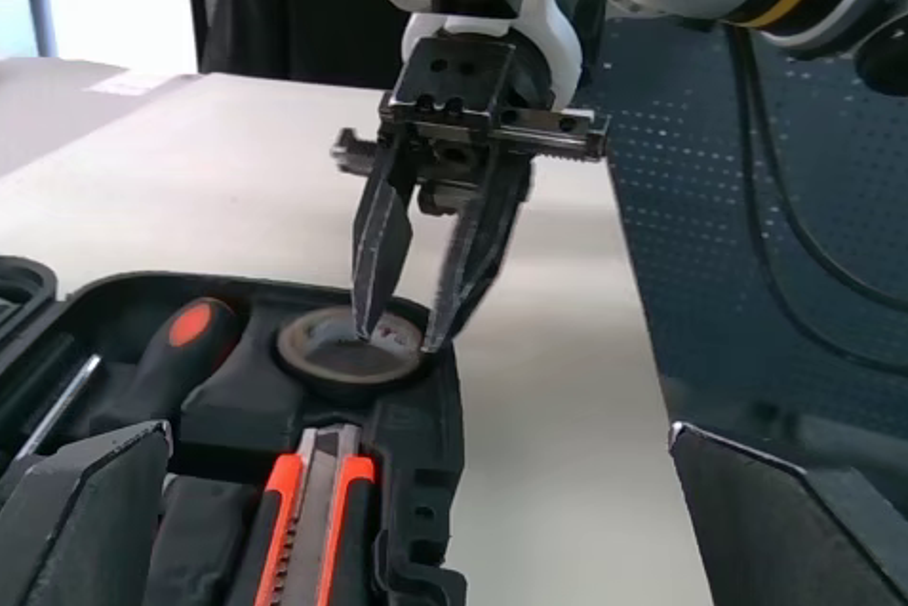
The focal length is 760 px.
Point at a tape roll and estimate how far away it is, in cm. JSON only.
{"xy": [349, 349], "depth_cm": 26.0}
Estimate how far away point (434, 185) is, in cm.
28.1
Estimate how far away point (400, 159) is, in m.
0.264
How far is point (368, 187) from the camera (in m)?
0.265
